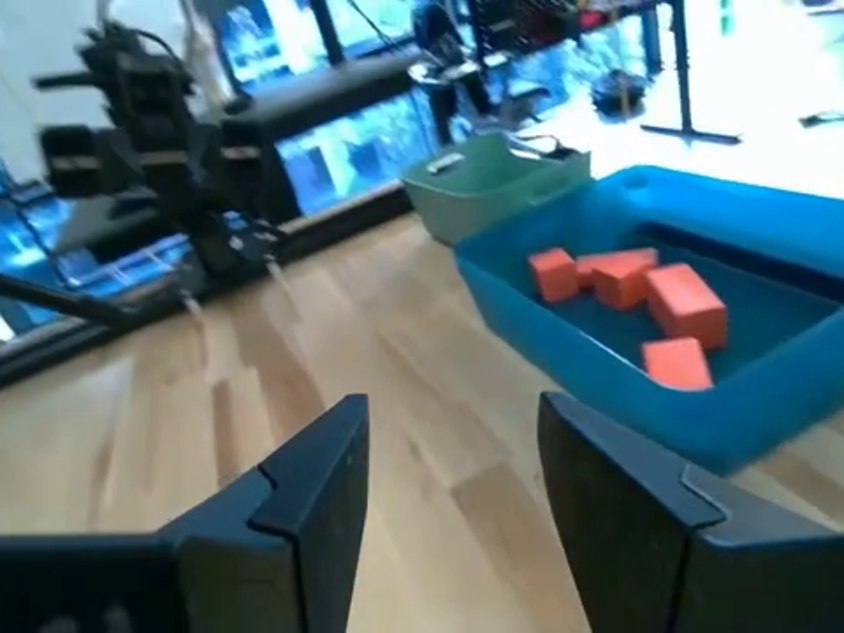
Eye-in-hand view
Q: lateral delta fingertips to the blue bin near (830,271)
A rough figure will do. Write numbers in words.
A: right: twenty-six centimetres
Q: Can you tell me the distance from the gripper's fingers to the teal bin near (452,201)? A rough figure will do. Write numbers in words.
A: forty-three centimetres
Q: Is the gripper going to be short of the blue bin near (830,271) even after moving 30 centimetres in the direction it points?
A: nope
